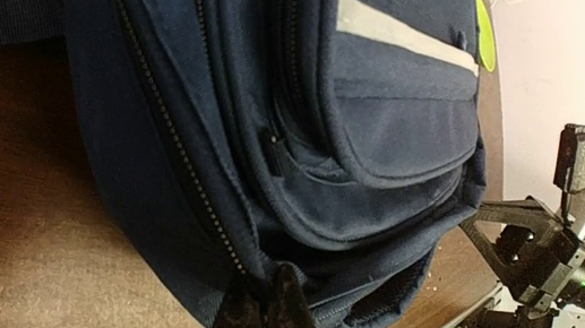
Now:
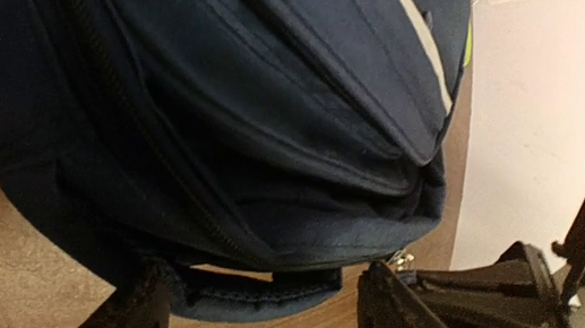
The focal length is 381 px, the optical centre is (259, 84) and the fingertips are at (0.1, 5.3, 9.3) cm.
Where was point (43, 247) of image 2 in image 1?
[120, 310]
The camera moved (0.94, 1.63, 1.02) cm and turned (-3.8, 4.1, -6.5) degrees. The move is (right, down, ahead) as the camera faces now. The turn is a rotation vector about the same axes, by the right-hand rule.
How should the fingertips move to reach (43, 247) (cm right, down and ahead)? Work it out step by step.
In image 1: (120, 310)
Lens distortion: too large to triangulate
Estimated depth ≈ 14.9 cm
Right of the camera ≈ -10.2 cm
Down from the camera ≈ 7.7 cm
From the fingertips = (right, down, depth) - fingertips = (-10.2, 7.7, 14.9) - (0.1, 5.3, 9.3) = (-10.3, 2.4, 5.6) cm
If I closed now, would that point be between the fingertips? no
